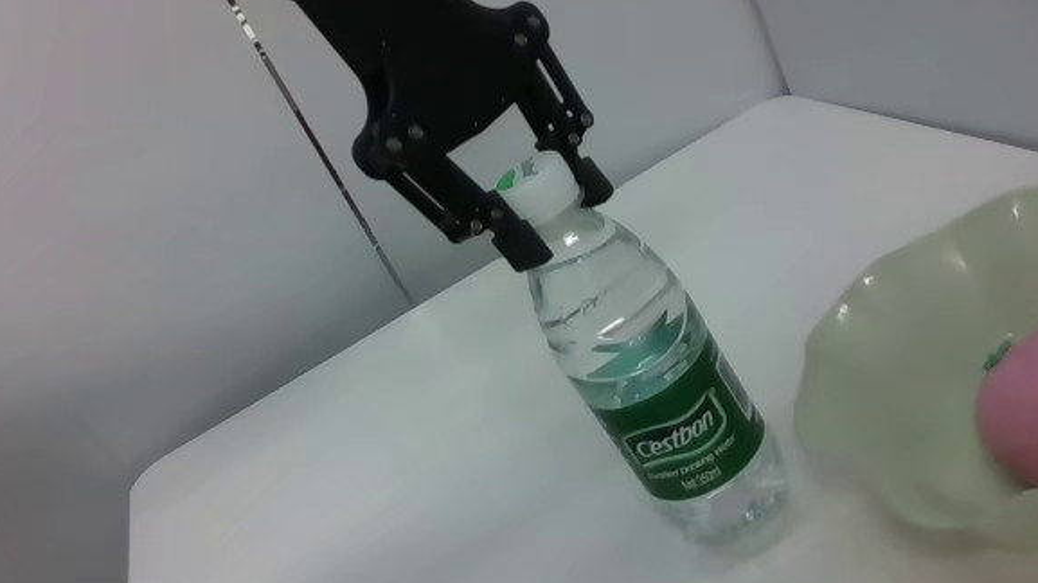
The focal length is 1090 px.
**Question:** If the fruit plate at <898, 357> were pushed directly away from the centre of the photo, which way would it move in the image, right or left?
A. left B. right
**Answer:** B

**Question:** If this image were projected onto a see-through screen, is the fruit plate at <898, 357> on the right or left for viewers behind the screen?
A. left B. right
**Answer:** A

